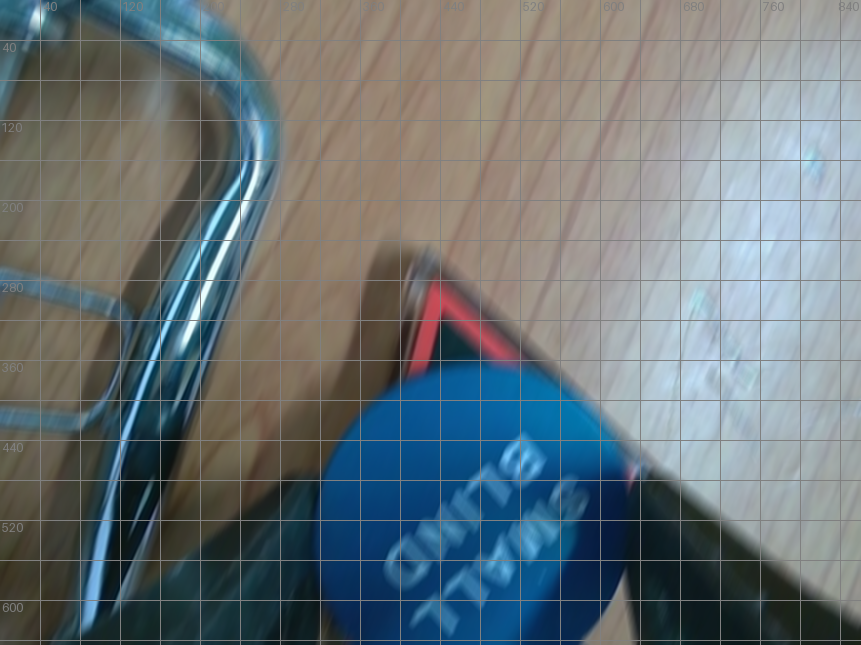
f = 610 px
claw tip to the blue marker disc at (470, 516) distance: 0.4 inches
